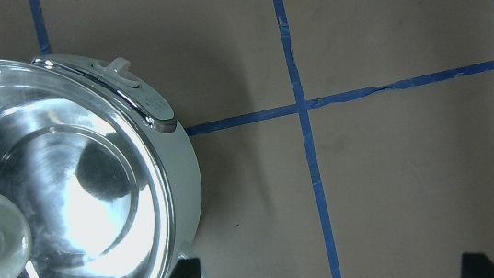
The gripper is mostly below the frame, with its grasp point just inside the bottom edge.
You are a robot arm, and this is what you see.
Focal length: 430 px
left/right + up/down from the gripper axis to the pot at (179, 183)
10.9 centimetres left, 2.4 centimetres down.
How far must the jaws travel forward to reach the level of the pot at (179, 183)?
About 19.2 centimetres.
